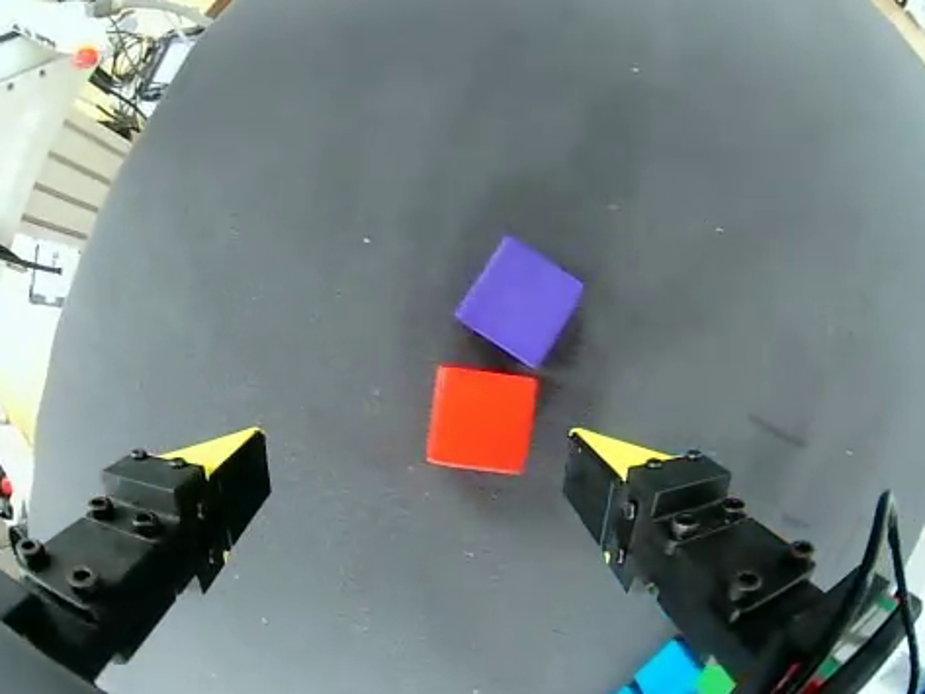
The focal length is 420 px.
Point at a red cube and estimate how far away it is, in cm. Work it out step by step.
Position in the image: (482, 419)
Edge pixels: (431, 414), (532, 427)
Size in the image = √((532 − 431)² + (427 − 414)²) = 102 px
True size ≈ 3.0 cm
Distance = focal length × true size ÷ size in the image = 420 × 3.0 ÷ 102 = 12.4 cm
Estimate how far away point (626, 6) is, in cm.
15.9
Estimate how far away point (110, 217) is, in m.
0.174
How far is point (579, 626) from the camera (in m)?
0.126
